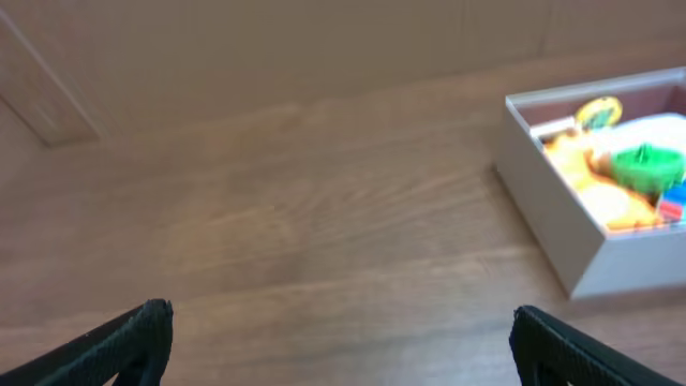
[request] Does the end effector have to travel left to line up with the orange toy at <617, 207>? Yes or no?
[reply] no
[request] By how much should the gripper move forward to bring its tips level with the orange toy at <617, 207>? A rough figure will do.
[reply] approximately 18 cm
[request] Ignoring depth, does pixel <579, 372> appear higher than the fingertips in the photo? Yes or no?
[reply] no
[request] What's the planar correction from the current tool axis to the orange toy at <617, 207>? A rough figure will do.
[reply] 23 cm right / 7 cm down
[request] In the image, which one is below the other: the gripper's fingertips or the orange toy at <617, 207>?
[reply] the gripper's fingertips
